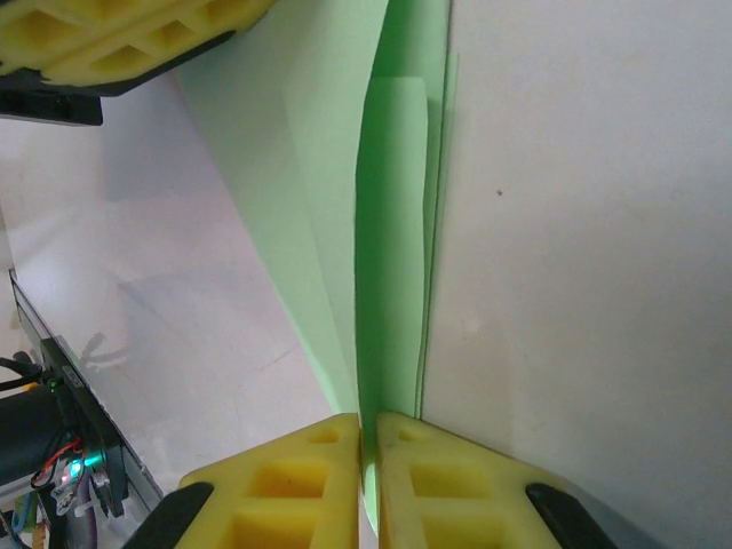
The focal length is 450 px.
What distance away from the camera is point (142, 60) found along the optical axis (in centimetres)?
9.3

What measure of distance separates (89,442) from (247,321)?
0.287m

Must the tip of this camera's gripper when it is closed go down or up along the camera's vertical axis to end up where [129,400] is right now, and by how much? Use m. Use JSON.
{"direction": "down", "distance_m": 0.038}

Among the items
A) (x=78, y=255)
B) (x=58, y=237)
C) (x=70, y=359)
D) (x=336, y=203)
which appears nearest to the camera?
(x=336, y=203)

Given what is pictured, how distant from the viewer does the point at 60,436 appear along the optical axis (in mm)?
339

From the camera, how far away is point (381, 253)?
0.083m

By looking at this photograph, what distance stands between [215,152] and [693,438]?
119 mm

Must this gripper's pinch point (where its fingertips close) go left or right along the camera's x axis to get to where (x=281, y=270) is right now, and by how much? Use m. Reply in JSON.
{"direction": "left", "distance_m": 0.022}

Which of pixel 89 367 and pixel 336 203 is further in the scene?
pixel 89 367

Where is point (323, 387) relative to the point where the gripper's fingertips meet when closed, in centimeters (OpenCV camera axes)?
(-1.1, -0.6, 1.5)

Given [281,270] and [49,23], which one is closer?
[49,23]

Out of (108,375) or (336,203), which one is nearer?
(336,203)

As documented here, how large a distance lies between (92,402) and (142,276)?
0.200m

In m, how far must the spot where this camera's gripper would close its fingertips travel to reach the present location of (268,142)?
0.069

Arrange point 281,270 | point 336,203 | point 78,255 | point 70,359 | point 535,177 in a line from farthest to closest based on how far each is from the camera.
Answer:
point 70,359, point 78,255, point 281,270, point 336,203, point 535,177

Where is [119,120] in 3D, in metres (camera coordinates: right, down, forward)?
(-0.095, -0.060, 0.174)

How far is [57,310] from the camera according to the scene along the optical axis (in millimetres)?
371

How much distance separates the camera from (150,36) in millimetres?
85

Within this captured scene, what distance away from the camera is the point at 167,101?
5.50 inches

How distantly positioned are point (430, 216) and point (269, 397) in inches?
3.20

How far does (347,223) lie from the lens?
8.9 centimetres

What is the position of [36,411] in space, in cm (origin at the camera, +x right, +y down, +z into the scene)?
(-24.7, 10.3, 33.5)

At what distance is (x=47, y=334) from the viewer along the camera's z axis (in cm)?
44.3

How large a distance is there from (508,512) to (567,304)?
0.093ft

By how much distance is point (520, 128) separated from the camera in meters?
0.061

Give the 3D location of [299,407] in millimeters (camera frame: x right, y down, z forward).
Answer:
(-17, 35, 119)
